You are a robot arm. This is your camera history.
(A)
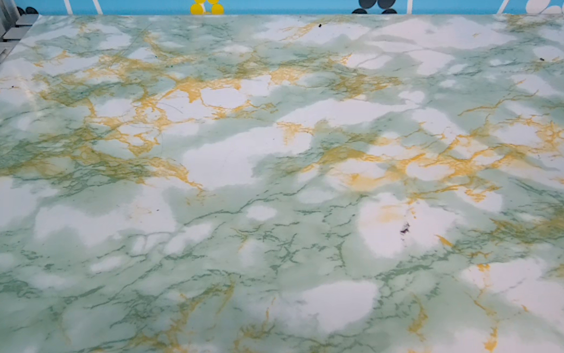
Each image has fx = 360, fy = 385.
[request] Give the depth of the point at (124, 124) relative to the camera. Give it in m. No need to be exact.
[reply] approx. 0.27 metres
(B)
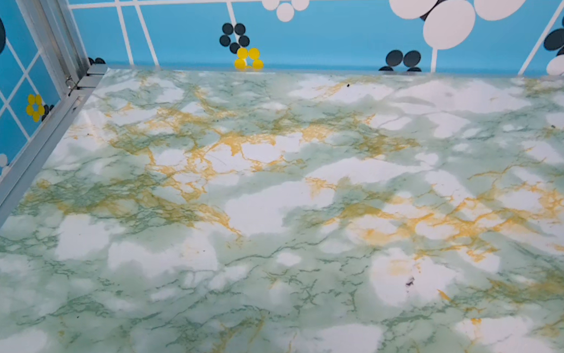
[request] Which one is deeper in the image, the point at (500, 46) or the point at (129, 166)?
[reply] the point at (500, 46)
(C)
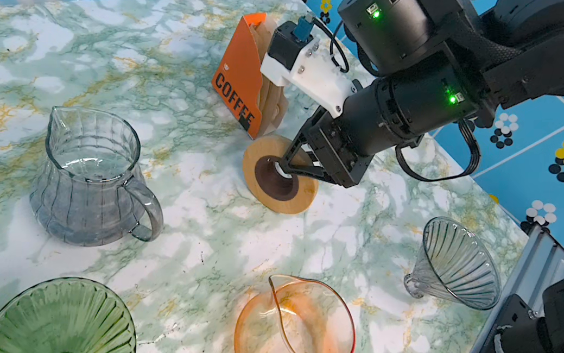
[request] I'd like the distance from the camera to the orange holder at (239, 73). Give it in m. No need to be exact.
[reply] approx. 0.51 metres
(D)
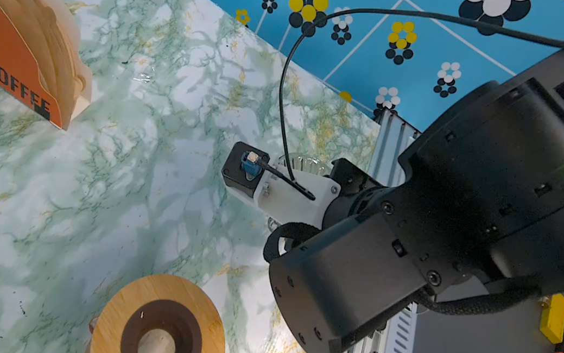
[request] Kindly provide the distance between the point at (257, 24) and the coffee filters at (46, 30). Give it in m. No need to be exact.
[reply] approx. 0.44 metres
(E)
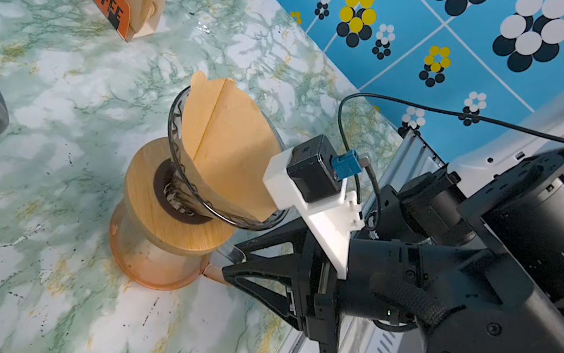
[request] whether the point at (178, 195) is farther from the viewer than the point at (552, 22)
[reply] no
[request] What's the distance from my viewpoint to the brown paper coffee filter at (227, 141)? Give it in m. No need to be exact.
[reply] approx. 0.27 metres
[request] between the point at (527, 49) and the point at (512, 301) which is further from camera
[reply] the point at (527, 49)
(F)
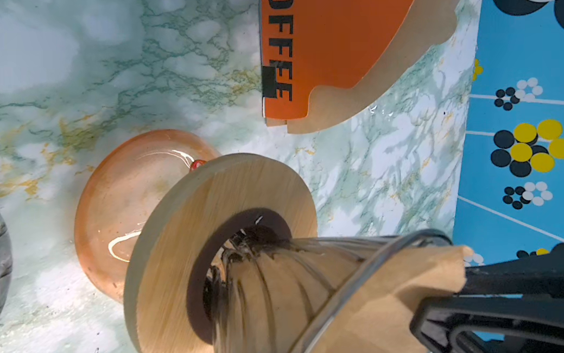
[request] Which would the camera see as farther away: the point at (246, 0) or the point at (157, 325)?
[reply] the point at (246, 0)
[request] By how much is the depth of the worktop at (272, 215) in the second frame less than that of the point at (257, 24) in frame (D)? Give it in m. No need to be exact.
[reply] 0.43 metres
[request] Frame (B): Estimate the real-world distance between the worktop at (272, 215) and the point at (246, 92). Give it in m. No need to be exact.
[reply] approx. 0.17 metres
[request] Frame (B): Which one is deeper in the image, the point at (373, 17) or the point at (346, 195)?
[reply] the point at (373, 17)
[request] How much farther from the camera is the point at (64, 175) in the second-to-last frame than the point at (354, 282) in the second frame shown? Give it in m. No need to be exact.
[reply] 0.08 metres
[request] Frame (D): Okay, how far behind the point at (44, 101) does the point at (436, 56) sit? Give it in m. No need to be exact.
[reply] approx. 0.27 metres
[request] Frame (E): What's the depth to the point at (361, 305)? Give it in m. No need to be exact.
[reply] approx. 0.27 metres
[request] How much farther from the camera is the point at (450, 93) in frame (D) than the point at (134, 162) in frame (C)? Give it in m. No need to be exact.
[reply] 0.37 metres
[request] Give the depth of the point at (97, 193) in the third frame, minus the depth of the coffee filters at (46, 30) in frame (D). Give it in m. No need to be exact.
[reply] -0.06 metres
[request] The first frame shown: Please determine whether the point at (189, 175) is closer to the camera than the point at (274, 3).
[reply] yes
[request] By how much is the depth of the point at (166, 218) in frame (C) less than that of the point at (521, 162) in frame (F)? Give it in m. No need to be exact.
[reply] 0.18 metres
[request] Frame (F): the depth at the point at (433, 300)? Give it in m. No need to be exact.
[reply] approx. 0.14 metres
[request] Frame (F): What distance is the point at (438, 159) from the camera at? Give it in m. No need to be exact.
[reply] approx. 0.52 metres
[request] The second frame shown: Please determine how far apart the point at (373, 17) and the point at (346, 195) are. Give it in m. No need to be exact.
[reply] approx. 0.23 metres
